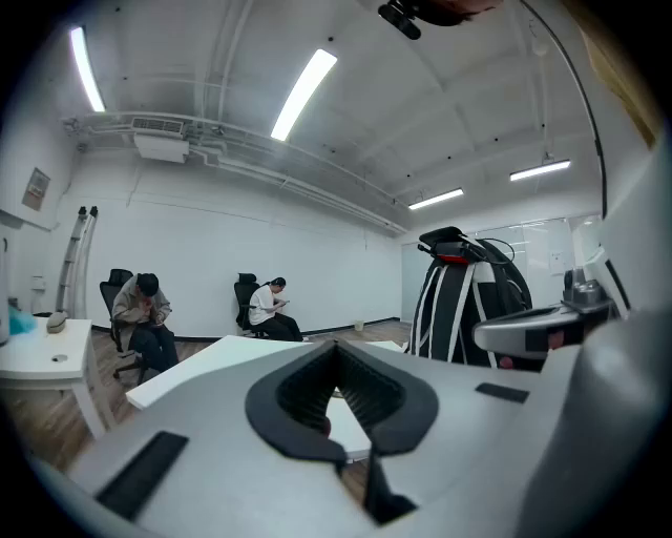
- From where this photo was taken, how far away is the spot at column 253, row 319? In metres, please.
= 1.94
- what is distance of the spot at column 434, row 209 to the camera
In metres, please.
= 3.97
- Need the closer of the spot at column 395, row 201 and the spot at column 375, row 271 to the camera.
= spot at column 395, row 201
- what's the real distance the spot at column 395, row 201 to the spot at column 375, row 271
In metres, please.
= 1.93
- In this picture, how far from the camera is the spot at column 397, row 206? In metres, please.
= 4.16
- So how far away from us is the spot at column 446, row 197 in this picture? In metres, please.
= 2.73
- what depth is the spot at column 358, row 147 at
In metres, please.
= 2.76
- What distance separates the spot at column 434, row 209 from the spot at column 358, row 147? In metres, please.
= 2.77
